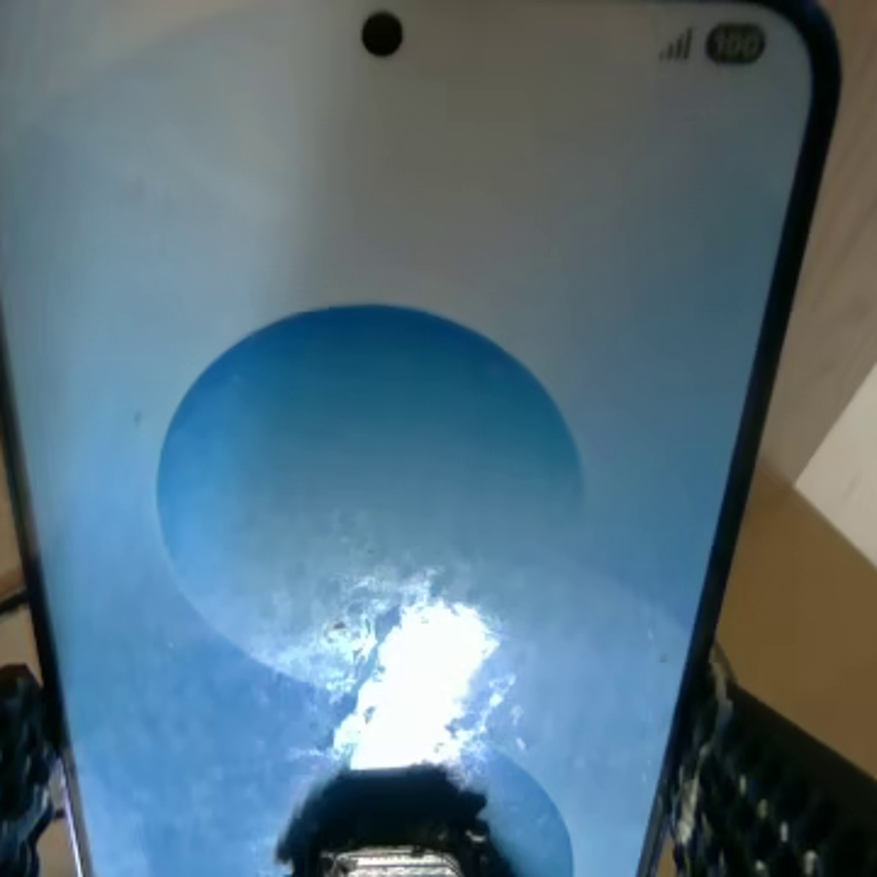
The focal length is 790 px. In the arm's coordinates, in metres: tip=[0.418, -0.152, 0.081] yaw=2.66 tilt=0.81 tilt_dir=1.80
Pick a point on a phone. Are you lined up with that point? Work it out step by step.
Phone: pixel (386, 235)
Going straight down, the gripper lands at: (366, 719)
Offset right in the image ≈ 0.019 m
Offset up in the image ≈ 0.048 m
Image right, in the arm's axes = (cos(yaw), sin(yaw)) = (cos(2.66), sin(2.66)) = (-0.886, 0.463)
Image up, in the arm's axes = (-sin(yaw), cos(yaw)) = (-0.463, -0.886)
Move = offset right · image right + offset up · image up = 0.019 · (-0.886, 0.463) + 0.048 · (-0.463, -0.886) = (-0.039, -0.034) m
New position = tip + move = (0.418, -0.152) + (-0.039, -0.034) = (0.379, -0.186) m
Length of the move = √((-0.039)² + (-0.034)²) = 0.052 m
Lined up (within 0.02 m)? 0.052 ≥ 0.02, so no
